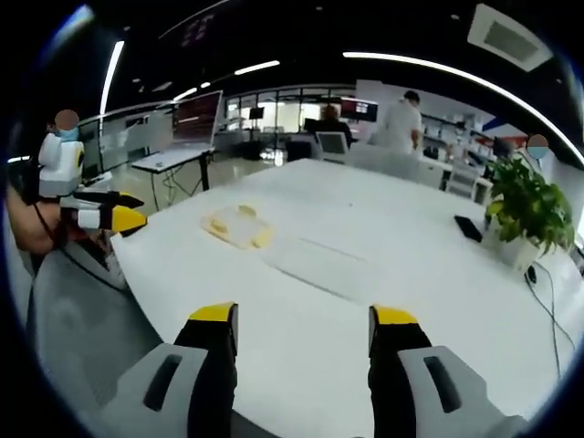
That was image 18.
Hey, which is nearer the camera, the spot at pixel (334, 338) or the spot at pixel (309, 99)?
spot at pixel (334, 338)
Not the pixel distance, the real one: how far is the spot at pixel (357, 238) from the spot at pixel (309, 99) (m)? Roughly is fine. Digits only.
5.68
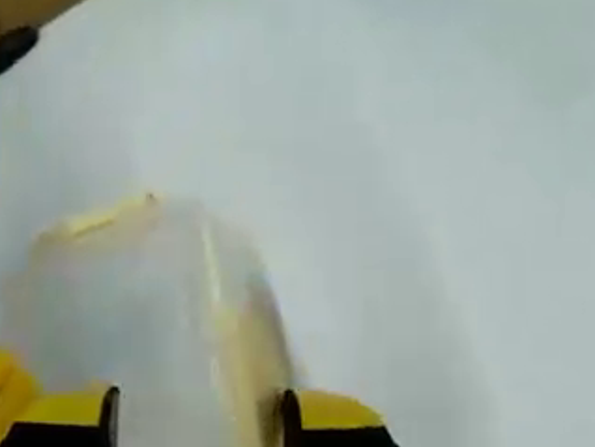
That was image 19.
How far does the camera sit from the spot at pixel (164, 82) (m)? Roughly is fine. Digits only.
0.30
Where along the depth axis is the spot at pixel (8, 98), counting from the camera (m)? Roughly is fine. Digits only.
0.37
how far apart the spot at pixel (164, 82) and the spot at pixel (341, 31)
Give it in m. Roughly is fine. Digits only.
0.15
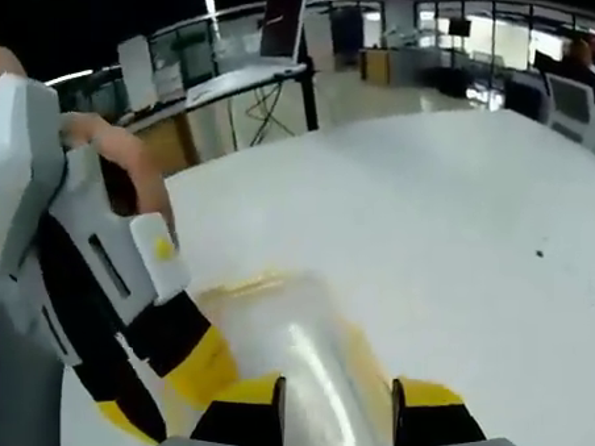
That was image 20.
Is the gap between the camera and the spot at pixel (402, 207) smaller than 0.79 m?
Yep.
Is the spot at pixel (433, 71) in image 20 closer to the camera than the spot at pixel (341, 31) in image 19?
Nope.
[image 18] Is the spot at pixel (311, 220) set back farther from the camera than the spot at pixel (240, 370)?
Yep.
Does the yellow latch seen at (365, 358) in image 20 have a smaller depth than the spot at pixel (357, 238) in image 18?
Yep.
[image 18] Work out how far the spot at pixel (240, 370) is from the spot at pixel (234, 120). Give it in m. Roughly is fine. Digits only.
5.80
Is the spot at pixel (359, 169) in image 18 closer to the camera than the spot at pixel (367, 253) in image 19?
Nope.
